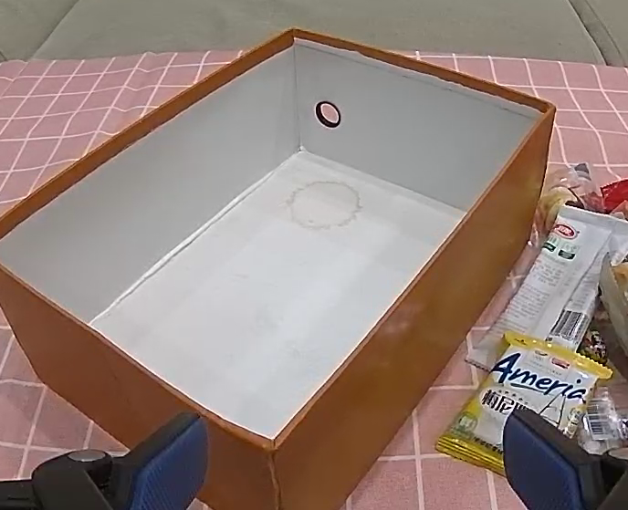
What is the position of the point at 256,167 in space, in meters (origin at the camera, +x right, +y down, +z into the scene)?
(-0.045, -0.069, 0.533)

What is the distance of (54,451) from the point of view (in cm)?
37.1

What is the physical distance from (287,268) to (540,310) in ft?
0.571

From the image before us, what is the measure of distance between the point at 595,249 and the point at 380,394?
197 millimetres

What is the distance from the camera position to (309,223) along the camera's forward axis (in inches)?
19.86

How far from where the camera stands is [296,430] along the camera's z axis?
251mm

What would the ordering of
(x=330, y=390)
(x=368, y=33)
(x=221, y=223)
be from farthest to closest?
(x=368, y=33) > (x=221, y=223) > (x=330, y=390)

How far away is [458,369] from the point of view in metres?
0.404

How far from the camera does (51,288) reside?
0.400 metres

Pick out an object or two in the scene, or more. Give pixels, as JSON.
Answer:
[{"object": "orange box", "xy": [132, 345]}]

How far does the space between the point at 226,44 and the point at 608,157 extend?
1.432 feet

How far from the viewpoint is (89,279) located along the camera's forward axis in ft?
1.400

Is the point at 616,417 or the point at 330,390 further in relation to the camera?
the point at 616,417

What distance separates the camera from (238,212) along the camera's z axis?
517mm

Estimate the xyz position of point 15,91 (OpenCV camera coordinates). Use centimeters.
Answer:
(-33.4, -18.1, 69.0)

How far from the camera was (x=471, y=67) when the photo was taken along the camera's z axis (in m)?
0.677

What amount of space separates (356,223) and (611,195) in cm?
20.3

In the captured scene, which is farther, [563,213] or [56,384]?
[563,213]
